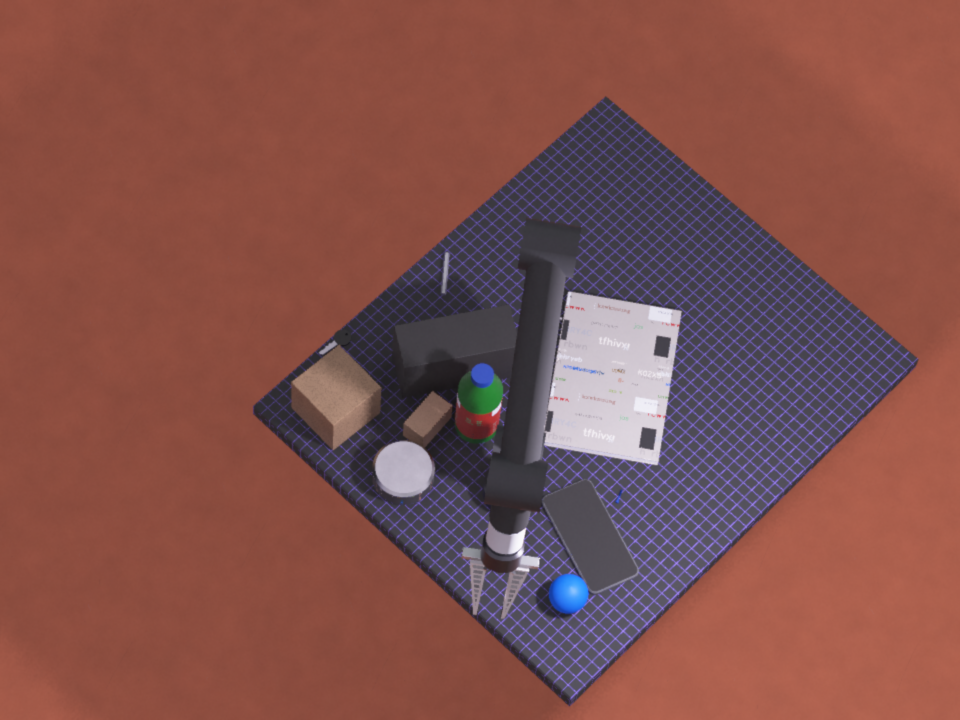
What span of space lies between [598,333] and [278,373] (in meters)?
0.984

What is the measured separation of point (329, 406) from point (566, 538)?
0.367m

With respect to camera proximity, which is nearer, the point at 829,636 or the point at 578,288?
the point at 578,288

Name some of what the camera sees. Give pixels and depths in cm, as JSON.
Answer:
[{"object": "can", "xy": [403, 472], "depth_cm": 392.9}, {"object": "book", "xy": [612, 378], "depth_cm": 403.4}]

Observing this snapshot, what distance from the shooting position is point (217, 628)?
469.6cm

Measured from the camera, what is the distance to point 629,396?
13.200ft

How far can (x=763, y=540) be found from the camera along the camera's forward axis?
4.815 m

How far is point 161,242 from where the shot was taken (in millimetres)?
5005

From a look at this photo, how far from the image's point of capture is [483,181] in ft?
16.708

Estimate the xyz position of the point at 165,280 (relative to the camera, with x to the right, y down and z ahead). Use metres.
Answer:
(-0.540, -0.136, 4.973)

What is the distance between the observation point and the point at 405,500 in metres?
3.928

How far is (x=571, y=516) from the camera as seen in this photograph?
3942 mm

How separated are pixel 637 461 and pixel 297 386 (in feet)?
1.576

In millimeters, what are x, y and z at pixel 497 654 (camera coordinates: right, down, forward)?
(28, 478, 4701)

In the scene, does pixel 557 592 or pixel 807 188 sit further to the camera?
pixel 807 188

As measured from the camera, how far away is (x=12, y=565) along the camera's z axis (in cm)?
472.6

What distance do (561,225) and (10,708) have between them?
1651mm

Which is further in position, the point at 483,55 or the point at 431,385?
the point at 483,55
